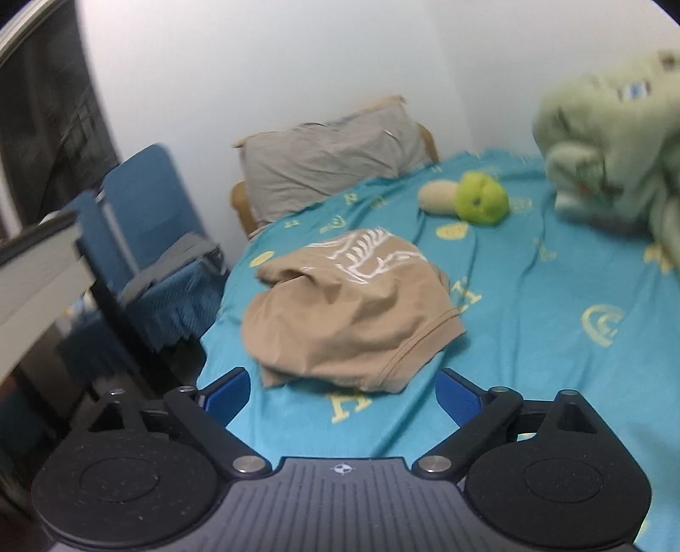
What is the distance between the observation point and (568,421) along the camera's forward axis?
0.251ft

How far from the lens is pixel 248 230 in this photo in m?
1.16

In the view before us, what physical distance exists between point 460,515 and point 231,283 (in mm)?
755

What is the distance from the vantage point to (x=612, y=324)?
239mm

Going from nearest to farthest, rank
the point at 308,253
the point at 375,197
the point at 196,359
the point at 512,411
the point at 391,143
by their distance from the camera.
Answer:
the point at 512,411
the point at 308,253
the point at 375,197
the point at 391,143
the point at 196,359

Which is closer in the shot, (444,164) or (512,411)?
(512,411)

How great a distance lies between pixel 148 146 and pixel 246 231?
62.8 centimetres

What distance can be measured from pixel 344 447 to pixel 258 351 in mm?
144

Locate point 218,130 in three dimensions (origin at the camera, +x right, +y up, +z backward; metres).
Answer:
(-0.512, 0.679, -1.103)

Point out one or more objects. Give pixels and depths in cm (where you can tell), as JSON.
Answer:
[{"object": "blue chair", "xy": [149, 238], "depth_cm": 117.6}, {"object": "teal bed sheet", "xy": [531, 306], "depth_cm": 31.6}, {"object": "crumpled tan T-shirt", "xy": [352, 310], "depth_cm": 30.0}, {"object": "desk", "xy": [38, 271]}, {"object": "grey pillow", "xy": [331, 156], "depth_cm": 101.8}]

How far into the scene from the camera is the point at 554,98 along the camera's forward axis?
0.36 m

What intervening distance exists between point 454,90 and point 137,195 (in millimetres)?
1474

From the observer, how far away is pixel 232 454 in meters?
0.06

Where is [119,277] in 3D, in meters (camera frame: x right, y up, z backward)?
(-1.024, 0.080, -1.188)

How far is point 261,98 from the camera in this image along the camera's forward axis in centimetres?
107.4

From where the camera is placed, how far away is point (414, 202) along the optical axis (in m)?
0.73

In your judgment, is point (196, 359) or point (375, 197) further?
point (196, 359)

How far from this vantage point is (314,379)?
331mm
